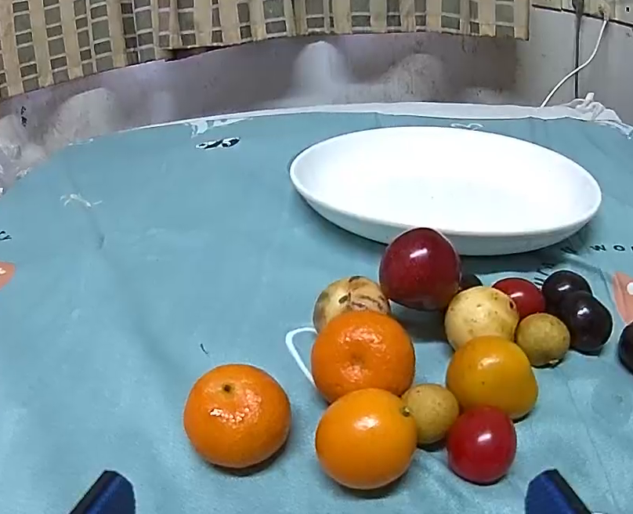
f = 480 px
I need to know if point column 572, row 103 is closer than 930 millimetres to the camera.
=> yes
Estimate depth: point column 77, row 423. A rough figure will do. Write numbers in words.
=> two hundred three millimetres
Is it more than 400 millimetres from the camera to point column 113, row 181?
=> yes
